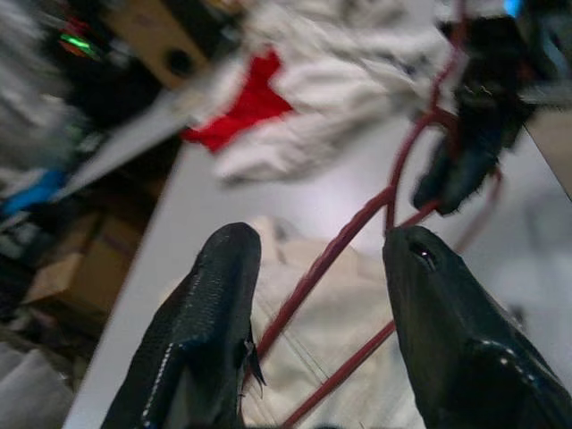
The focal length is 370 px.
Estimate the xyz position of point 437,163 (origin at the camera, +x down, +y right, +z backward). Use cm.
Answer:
(-3.5, 10.0, -24.9)

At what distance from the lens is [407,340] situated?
8.6cm

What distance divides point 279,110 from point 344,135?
233 millimetres

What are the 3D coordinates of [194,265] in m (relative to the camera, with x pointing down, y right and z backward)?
(0.011, -0.020, -0.078)

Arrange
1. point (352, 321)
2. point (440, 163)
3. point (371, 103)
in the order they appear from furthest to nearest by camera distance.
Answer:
point (371, 103)
point (352, 321)
point (440, 163)

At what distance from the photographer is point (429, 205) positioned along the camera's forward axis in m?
0.246

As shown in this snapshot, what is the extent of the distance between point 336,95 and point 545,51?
16.79 inches

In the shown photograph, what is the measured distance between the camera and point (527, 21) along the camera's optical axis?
0.666 ft

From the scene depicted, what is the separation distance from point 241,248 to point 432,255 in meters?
0.041

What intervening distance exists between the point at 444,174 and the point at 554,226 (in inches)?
6.48

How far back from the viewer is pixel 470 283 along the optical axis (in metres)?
0.070

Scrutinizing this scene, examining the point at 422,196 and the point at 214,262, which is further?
the point at 422,196

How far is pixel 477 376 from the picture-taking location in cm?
6.1

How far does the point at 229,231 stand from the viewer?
91 millimetres

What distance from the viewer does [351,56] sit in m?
0.620

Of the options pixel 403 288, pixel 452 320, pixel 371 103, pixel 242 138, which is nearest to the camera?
pixel 452 320

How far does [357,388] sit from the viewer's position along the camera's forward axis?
1.082ft

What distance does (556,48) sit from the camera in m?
0.207

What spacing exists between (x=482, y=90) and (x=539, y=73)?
0.030 m

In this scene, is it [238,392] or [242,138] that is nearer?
[238,392]

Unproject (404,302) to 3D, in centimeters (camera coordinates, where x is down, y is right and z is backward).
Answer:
(2.1, 2.7, -8.7)

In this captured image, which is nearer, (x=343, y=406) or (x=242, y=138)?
(x=343, y=406)

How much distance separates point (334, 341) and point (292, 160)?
0.338 meters
